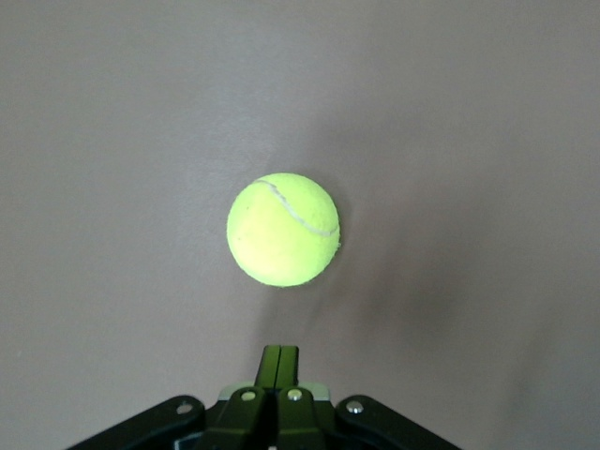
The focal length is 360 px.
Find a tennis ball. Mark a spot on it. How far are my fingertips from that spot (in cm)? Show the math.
Where the fingertips would meet: at (280, 366), depth ≈ 16.4 cm
Tennis ball: at (282, 220), depth ≈ 19.1 cm
Ahead = object depth - fingertip depth = 19.1 - 16.4 = 2.7 cm
Right of the fingertips ≈ 0.0 cm
Down from the fingertips ≈ -6.7 cm
Total distance = √(ahead² + right² + down²) = √(2.7² + 0.0² + (-6.7)²) = 7.2 cm
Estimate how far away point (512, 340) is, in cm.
25.0
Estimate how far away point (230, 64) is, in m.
0.237
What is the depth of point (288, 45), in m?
0.236
